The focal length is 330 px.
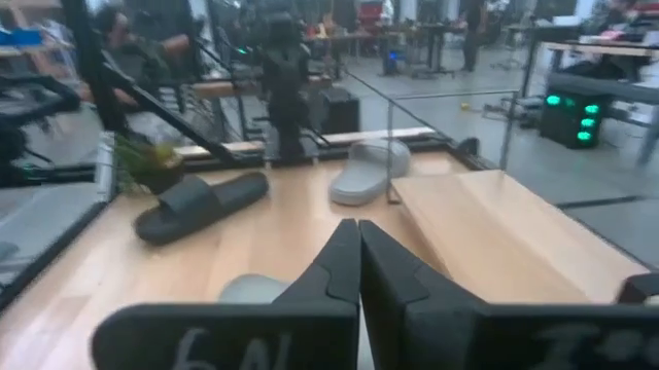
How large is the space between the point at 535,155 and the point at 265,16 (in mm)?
2981

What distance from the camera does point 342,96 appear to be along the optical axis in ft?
9.04

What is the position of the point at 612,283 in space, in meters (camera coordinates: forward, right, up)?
(0.312, 0.269, -0.096)

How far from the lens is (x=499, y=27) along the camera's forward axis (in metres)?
4.62

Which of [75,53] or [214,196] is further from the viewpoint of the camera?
[75,53]

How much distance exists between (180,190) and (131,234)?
0.357 feet

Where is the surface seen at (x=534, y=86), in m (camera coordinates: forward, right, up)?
(4.111, 2.569, 1.197)

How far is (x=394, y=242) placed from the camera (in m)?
0.09

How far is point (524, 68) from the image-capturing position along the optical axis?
13.496 ft

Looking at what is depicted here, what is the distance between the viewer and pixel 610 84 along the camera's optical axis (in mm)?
2837

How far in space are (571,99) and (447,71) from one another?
2343 mm

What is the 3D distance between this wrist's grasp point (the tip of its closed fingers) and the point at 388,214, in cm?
44.3

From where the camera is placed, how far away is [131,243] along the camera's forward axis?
50.4cm

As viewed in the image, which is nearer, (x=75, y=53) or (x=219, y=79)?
(x=75, y=53)

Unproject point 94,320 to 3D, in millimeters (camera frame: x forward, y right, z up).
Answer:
(366, -263, -154)

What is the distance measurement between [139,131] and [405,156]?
54.0cm

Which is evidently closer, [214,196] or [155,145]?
[214,196]

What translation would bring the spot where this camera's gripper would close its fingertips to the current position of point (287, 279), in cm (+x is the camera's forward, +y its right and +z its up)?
(30.3, -6.2, -10.2)

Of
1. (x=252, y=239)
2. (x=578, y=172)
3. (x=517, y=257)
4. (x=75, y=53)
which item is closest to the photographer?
(x=517, y=257)

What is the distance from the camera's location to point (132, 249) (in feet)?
1.60

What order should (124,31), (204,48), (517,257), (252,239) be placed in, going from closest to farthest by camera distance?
1. (517,257)
2. (252,239)
3. (124,31)
4. (204,48)

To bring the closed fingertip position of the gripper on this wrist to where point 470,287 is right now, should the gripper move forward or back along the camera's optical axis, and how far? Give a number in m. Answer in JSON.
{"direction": "forward", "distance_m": 0.211}

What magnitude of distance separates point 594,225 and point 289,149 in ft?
6.54

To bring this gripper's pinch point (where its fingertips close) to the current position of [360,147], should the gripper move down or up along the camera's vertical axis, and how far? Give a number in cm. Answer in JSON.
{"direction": "up", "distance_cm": 8.8}

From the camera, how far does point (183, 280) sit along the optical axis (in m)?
0.42

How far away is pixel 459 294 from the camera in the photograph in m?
0.06

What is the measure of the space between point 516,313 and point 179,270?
0.47 metres
